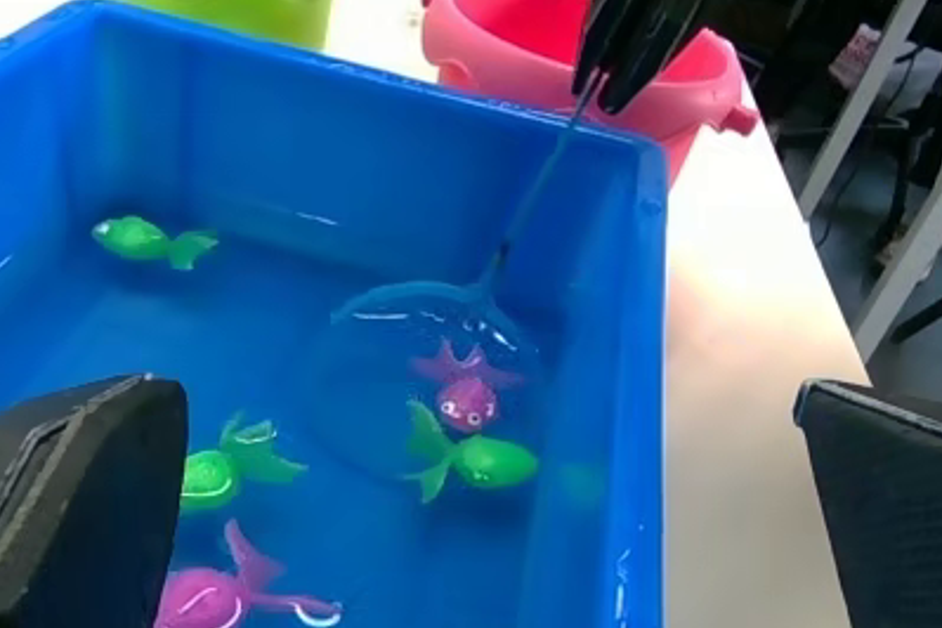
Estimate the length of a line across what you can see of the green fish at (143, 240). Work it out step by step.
True size ~ 3.7 cm
Edges: (93, 228), (203, 254)
Size in pixels = sqrt((203 - 93)**2 + (254 - 228)**2) = 113 px
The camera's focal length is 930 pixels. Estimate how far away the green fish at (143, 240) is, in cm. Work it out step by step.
Depth = focal length * true size / size in pixels = 930 * 3.7 / 113 = 30.5 cm
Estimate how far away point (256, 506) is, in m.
0.229
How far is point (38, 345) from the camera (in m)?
0.267
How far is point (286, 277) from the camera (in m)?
0.307
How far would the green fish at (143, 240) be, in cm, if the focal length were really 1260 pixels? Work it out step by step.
Depth = focal length * true size / size in pixels = 1260 * 3.7 / 113 = 41.3 cm
